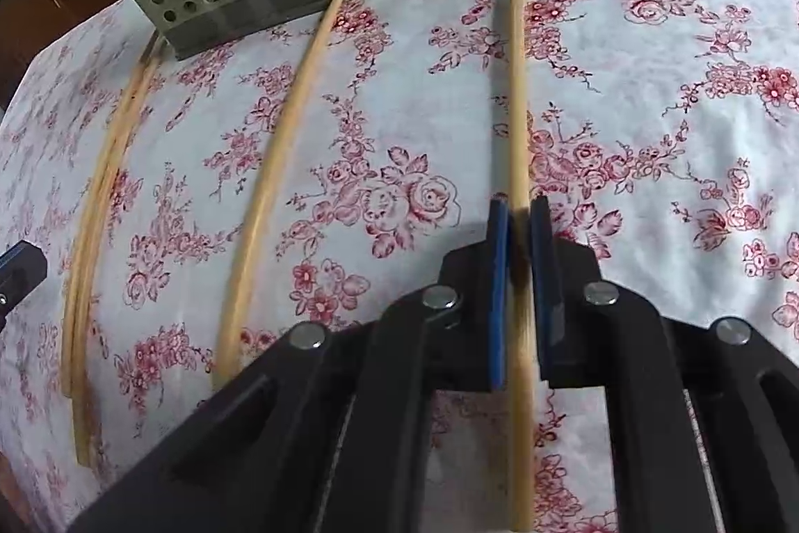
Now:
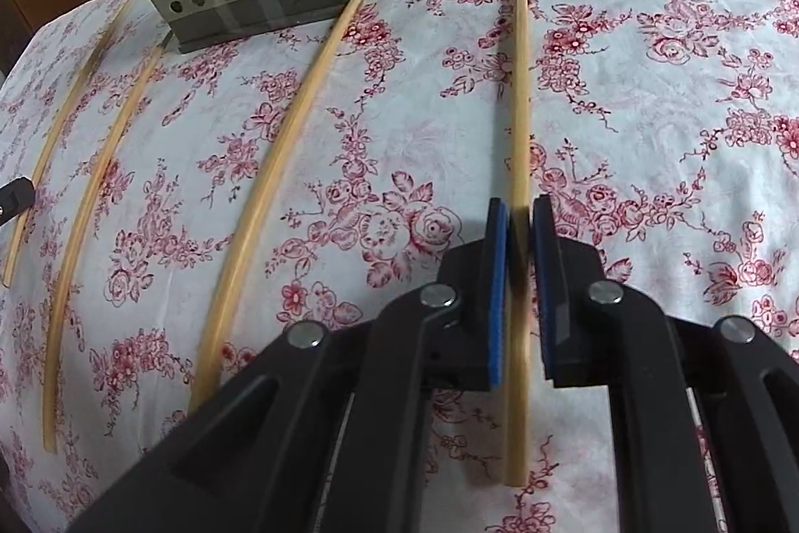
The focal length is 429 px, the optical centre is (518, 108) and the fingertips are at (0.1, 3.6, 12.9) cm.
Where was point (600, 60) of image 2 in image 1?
[579, 26]
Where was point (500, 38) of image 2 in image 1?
[482, 14]
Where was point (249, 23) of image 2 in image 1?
[241, 24]
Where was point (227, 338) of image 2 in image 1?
[244, 324]
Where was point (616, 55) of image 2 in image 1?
[595, 20]
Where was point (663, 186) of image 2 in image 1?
[647, 139]
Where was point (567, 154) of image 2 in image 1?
[552, 116]
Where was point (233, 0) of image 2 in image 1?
[224, 3]
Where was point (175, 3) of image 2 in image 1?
[168, 13]
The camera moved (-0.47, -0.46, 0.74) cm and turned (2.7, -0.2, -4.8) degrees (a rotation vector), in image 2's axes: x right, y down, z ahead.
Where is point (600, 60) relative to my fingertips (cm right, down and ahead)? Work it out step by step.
In image 1: (579, 26)
Lens distortion: small
With the camera's turn undone = (579, 26) rotated by (-2.7, 0.2, 4.8) degrees = (586, 52)
Shift in x = 586 - 600 = -14 px
Pixels from centre = 586 - 518 = 68 px
Depth = (focal length * move right - pixels from centre * move ahead) / shift = (429 * (-0.47) - 68 * 0.74) / (-14) = (-201.63 - 50.32) / (-14) = -251.95 / (-14) = 18.0 cm
Right of the camera = (x - centre x) * depth / focal length = (600 - 518) * 18.0 / 429 = 3.4 cm
Down from the camera = (y - centre y) * depth / focal length = (60 - 108) * 18.0 / 429 = -2.0 cm
Offset = (right, down, depth) - fingertips = (3.4, -2.0, 18.0) - (0.1, 3.6, 12.9) = (3.3, -5.6, 5.1) cm
Between the fingers? no
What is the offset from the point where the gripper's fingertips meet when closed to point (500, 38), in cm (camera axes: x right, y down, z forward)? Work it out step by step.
In image 1: (482, 14)
Lens distortion: small
With the camera's turn undone = (482, 14) rotated by (-2.7, 0.2, 4.8) degrees = (491, 32)
Shift in x = 491 - 500 = -9 px, too small to triangulate
Estimated depth ~ 19.0 cm
Right of the camera = (x - centre x) * depth / focal length = (500 - 518) * 19.0 / 429 = -0.8 cm
Down from the camera = (y - centre y) * depth / focal length = (38 - 108) * 19.0 / 429 = -3.1 cm
Offset = (right, down, depth) - fingertips = (-0.8, -3.1, 19.0) - (0.1, 3.6, 12.9) = (-0.9, -6.7, 6.1) cm
Between the fingers? no
